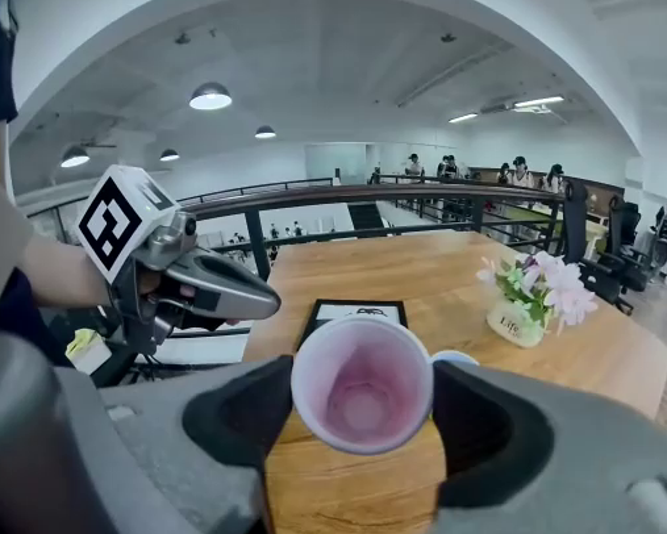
[request] Is the red cup seen at <362, 384> nearer the camera than pixel <300, 426> is?
[reply] Yep.
[request] Pixel <422, 130>: more than 8.2 metres from the lens or not?
[reply] Nope.
[request] Which sits in front relative to the camera, pixel <520, 146> or pixel <297, 304>?
[reply] Pretty sure it's pixel <297, 304>.
[request] what is distance of pixel <325, 153> to the camera
[reply] Looks like 5.07 metres.
